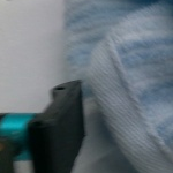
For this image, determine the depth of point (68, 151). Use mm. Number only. 81
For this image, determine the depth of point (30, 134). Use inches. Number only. 2.8
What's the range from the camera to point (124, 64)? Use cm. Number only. 9.2
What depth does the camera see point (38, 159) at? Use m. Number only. 0.072
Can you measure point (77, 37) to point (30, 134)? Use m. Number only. 0.057
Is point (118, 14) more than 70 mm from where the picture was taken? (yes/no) yes
